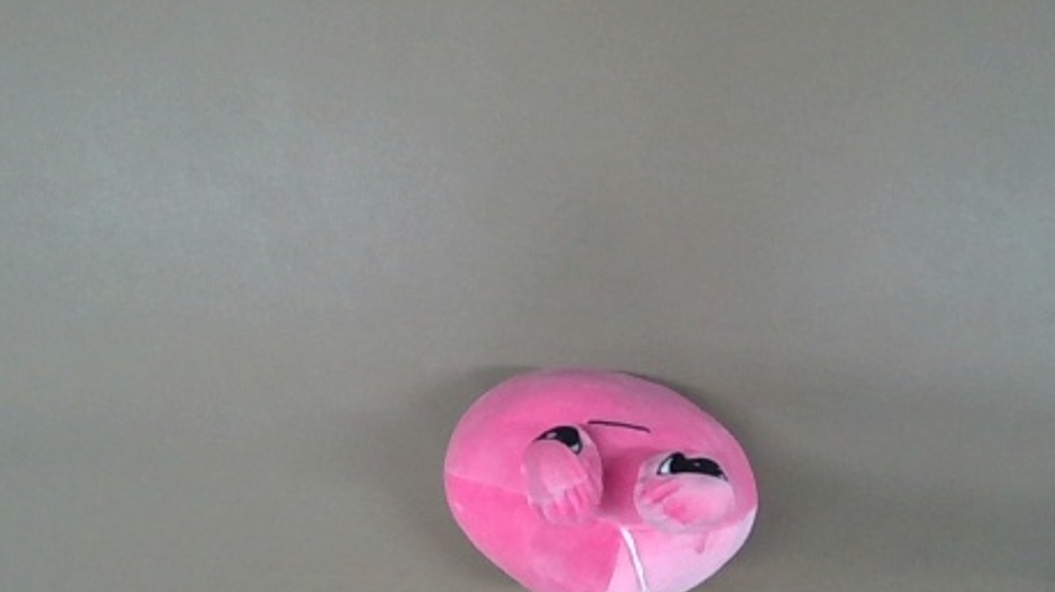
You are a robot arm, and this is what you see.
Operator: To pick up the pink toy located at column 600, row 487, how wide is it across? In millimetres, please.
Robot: 167
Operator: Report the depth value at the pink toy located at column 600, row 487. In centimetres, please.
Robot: 45.6
